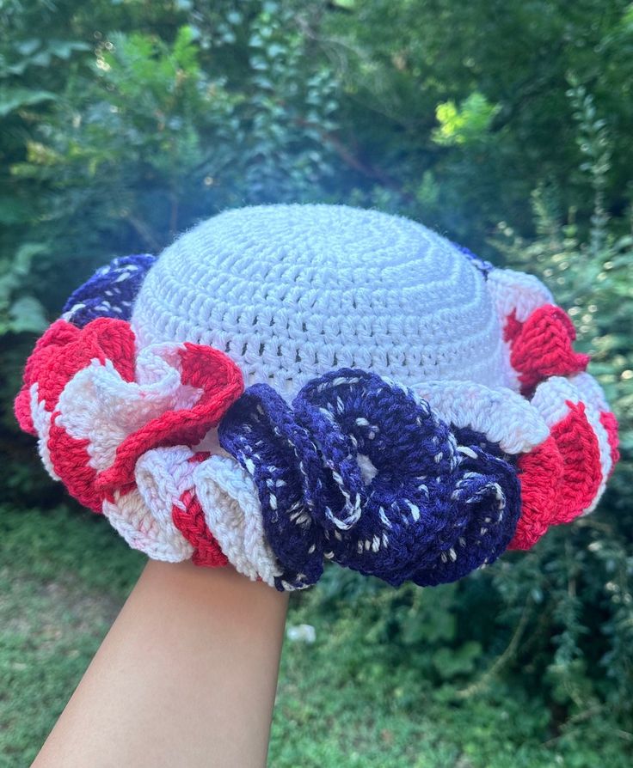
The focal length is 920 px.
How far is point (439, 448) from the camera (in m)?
0.47
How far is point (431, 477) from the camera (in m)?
0.47
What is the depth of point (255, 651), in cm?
48.3
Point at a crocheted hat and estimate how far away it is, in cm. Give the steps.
Position in the image: (321, 402)
Edges: (24, 376), (613, 423)
Size in pixels = √((613 - 24)² + (423 - 376)²) = 591 px
Actual size ≈ 32.0 cm
Distance = focal length × actual size / size in pixels = 920 × 32.0 / 591 = 49.8 cm
